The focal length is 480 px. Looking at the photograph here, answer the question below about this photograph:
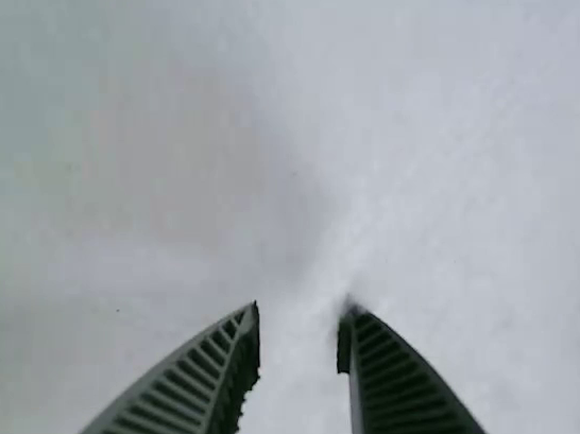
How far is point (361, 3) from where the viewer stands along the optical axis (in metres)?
0.148

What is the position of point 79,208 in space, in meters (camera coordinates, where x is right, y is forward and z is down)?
(-0.061, 0.139, -0.002)

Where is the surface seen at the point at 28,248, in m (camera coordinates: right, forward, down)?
(-0.075, 0.137, 0.009)

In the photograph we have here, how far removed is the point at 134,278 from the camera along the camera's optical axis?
0.141 metres

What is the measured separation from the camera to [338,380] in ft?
0.487

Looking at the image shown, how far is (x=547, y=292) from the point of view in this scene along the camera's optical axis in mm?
157

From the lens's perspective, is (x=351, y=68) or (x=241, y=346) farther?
(x=351, y=68)

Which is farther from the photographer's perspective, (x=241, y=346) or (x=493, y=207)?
(x=493, y=207)

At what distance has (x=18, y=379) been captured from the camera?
137mm

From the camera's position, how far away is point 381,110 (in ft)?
0.490

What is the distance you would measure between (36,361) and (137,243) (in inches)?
1.74

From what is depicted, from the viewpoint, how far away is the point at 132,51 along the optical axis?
5.54 inches

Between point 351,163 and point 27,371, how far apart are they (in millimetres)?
113

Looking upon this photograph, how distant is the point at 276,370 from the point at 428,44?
4.38 inches

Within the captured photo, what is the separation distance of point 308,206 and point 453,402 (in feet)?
0.234

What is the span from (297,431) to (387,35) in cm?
12.5

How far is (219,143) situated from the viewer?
0.144m

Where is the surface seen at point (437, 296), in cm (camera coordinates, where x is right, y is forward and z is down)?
(4.7, 15.2, 2.5)

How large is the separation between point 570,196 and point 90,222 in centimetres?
15.0

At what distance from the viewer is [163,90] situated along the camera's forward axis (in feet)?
0.465

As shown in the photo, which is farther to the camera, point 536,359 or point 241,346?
point 536,359
